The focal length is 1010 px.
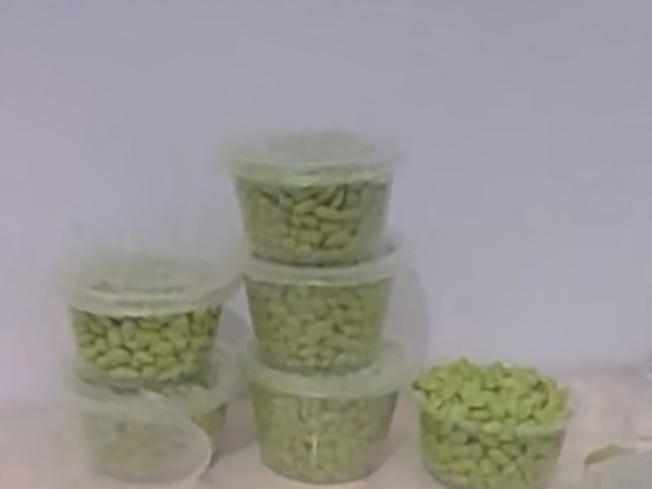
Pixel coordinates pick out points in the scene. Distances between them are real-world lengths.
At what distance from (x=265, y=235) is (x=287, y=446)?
143mm

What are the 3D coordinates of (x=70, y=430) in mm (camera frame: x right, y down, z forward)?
(-175, 127, 699)

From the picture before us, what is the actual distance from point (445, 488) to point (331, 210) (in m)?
0.206

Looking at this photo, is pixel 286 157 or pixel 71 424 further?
pixel 71 424

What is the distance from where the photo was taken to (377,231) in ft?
2.048

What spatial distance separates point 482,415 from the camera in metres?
0.631

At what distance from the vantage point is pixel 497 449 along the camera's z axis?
0.631 meters

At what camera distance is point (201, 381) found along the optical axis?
650 mm

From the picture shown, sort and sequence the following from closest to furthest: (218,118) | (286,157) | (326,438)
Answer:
(286,157), (326,438), (218,118)

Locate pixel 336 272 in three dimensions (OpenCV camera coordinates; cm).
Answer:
(0.6, 1.7, 61.5)

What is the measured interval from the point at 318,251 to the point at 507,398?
16.4 centimetres

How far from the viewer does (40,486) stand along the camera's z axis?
2.075ft

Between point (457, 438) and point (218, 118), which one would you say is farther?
point (218, 118)

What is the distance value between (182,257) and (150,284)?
7.9 cm

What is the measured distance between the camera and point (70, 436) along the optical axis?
69.0 centimetres

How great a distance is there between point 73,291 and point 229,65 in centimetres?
17.4

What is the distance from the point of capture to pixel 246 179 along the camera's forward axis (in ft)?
1.964

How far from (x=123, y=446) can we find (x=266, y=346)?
0.108 meters

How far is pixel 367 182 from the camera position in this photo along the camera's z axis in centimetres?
58.8

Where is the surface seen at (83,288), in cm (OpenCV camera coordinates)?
(-14.4, 2.6, 60.2)

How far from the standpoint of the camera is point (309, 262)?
61.8cm

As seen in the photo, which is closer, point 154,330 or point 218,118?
point 154,330

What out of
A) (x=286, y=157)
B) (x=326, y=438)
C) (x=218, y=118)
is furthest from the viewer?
(x=218, y=118)
